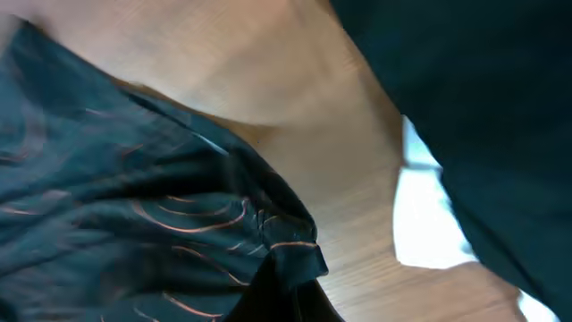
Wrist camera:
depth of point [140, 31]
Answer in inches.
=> I'd estimate 8.6 in.
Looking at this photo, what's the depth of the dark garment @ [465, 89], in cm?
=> 17.1 cm.
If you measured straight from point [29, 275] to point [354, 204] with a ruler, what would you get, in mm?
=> approx 337 mm
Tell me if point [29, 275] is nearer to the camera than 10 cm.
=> No.
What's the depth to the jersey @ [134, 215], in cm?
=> Roughly 24.9 cm.
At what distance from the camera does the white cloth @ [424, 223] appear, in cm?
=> It's about 20.8 cm away.
